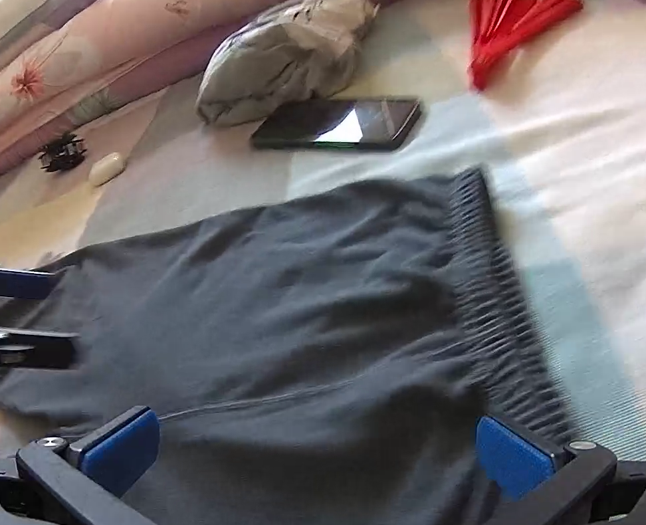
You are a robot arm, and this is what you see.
* **dark trousers position in the image:** (284, 302)
* **nearer of pixel (28, 209) and pixel (295, 159):** pixel (295, 159)
* **sensor-to-pixel (4, 426) distance (mm):** 310
